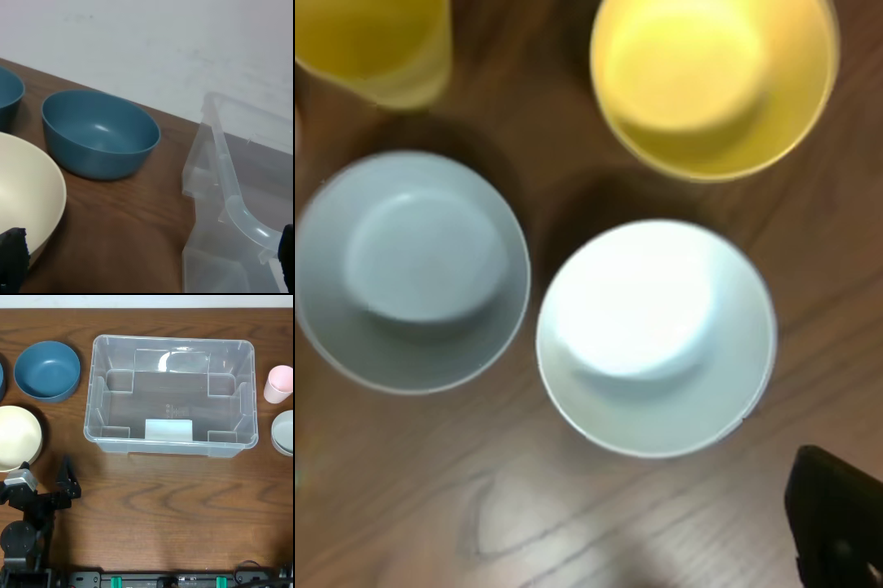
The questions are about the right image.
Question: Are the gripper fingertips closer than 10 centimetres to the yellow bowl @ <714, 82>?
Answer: No

